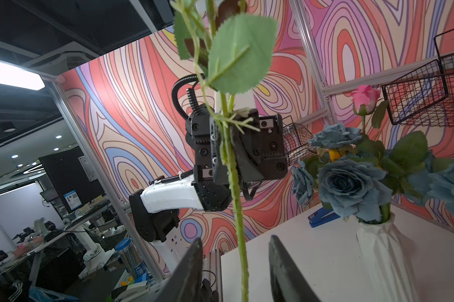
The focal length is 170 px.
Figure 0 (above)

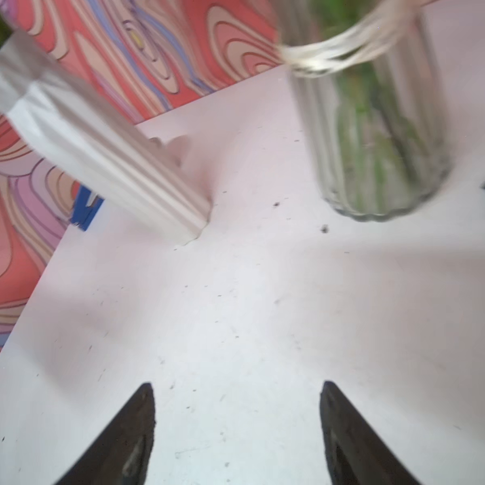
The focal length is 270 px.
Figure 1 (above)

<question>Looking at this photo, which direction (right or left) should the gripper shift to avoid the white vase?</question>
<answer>Right.</answer>
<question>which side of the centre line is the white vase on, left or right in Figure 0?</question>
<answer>Right.</answer>
